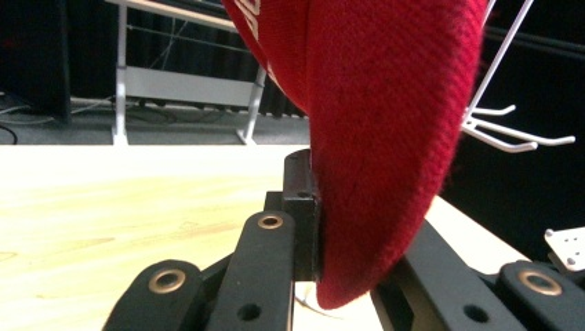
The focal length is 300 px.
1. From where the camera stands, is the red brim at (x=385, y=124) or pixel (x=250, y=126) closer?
The red brim at (x=385, y=124).
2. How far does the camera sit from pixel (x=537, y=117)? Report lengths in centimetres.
Around 102.4 cm.
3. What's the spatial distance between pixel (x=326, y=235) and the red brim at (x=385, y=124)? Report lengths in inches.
Around 1.6 in.
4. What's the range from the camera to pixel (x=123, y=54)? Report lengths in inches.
Around 52.8 in.
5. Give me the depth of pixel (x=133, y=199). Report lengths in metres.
Around 0.348 m.
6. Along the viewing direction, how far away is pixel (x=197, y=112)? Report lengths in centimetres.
Around 212.0 cm.
